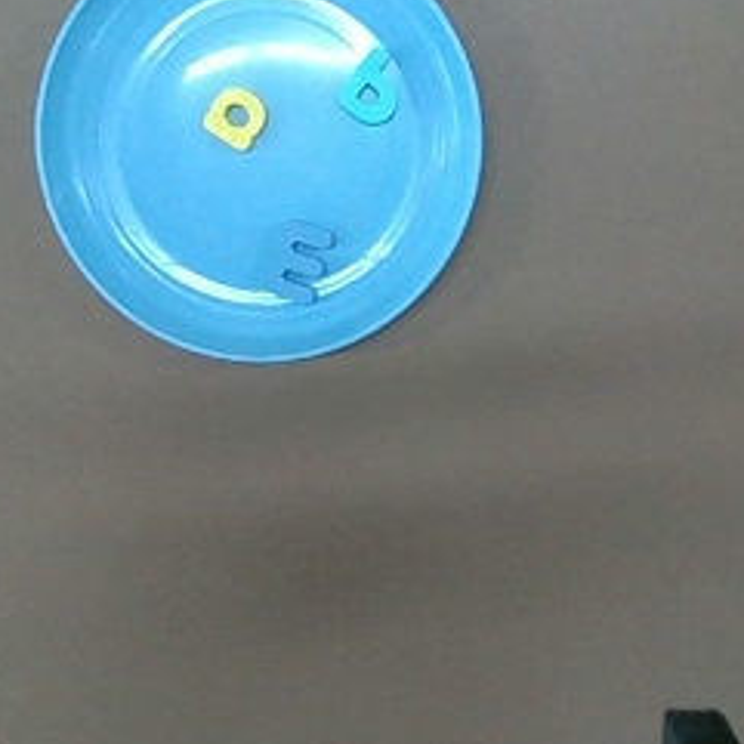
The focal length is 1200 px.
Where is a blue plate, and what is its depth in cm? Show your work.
Location: (97, 165)
Edges: (35, 138), (486, 138)
Size in the image = 486 - 35 = 451 px
Real size: about 19.9 cm
Distance from the camera = focal length * real size / size in the image = 1200 * 19.9 / 451 = 52.9 cm
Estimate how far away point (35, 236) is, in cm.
55.9
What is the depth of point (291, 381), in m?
0.567
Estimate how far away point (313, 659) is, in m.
0.585
